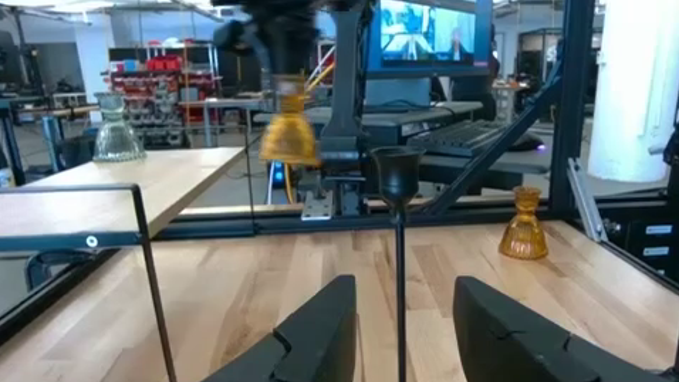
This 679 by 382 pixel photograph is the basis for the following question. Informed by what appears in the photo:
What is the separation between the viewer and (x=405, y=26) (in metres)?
0.84

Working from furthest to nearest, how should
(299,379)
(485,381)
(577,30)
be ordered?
(577,30) > (485,381) > (299,379)

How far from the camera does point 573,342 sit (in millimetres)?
68

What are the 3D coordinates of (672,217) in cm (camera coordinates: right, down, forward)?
(60.5, 4.9, 79.5)

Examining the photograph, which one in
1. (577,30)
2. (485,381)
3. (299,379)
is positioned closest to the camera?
(299,379)

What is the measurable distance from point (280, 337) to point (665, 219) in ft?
3.08

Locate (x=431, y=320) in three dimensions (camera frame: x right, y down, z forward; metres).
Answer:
(0.094, 0.133, 0.462)

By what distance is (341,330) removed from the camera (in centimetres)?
7.8

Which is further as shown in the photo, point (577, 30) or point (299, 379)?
point (577, 30)

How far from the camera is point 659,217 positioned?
795 mm

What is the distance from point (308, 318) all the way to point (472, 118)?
964 mm

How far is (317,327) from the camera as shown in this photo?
7.6cm

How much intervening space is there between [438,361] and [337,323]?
356 millimetres

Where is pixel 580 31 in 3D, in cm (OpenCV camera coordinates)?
(36.1, -23.8, 67.9)

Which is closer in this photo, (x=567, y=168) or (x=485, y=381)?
(x=485, y=381)

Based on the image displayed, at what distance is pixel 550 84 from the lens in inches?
28.26

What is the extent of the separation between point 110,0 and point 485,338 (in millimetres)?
4506

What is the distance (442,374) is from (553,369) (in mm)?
353

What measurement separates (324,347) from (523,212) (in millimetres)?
606

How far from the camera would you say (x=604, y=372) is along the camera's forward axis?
5.9 centimetres

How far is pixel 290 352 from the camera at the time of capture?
6.7 cm

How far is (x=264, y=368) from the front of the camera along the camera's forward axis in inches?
2.46
